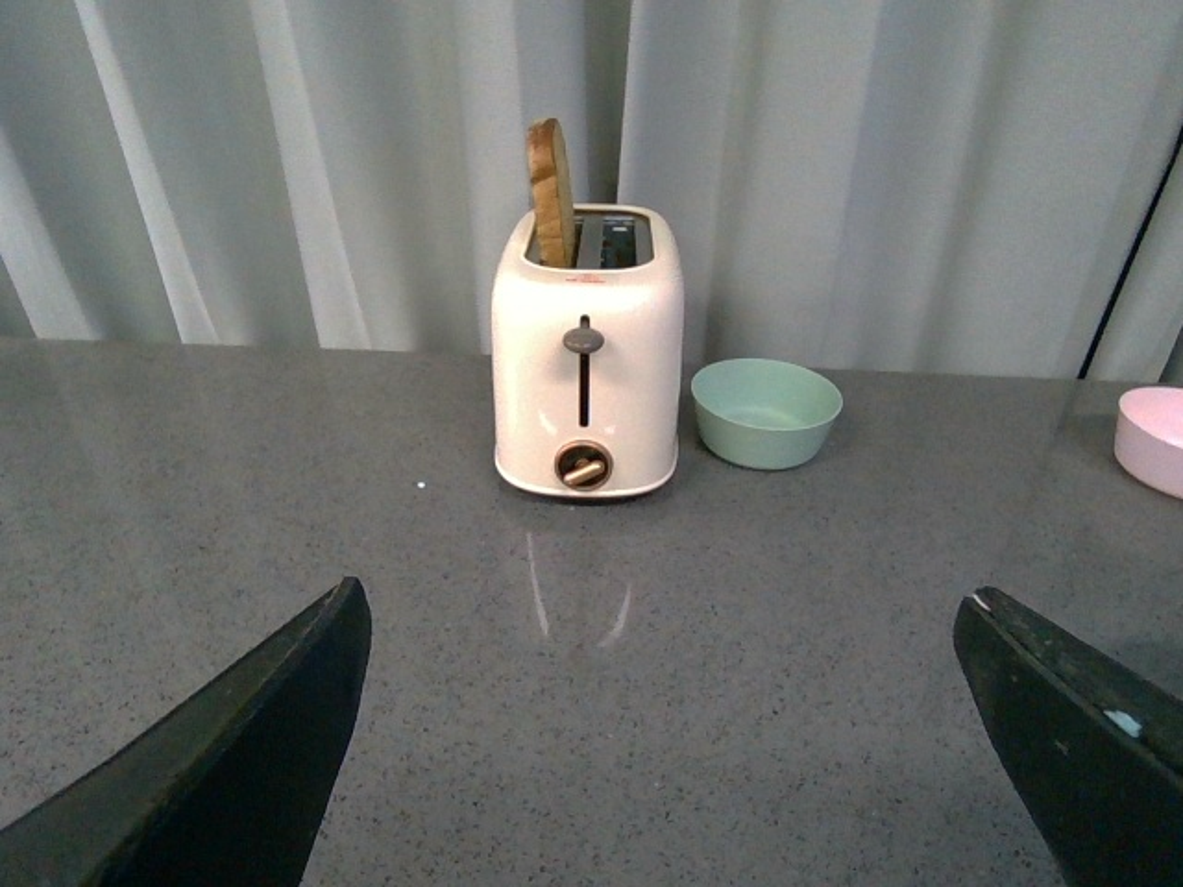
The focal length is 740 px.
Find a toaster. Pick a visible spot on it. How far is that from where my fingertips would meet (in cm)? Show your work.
Where the fingertips would meet: at (655, 609), depth: about 10.2 cm
Toaster: at (585, 333), depth: about 43.8 cm
Ahead = object depth - fingertip depth = 43.8 - 10.2 = 33.6 cm
Right of the fingertips: about -1.2 cm
Down from the fingertips: about -9.3 cm
Straight-line distance = sqrt(ahead^2 + right^2 + down^2) = sqrt(33.6^2 + (-1.2)^2 + (-9.3)^2) = 34.9 cm
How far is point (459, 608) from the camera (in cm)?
44.3
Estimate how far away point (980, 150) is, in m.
0.629
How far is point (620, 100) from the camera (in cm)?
61.7
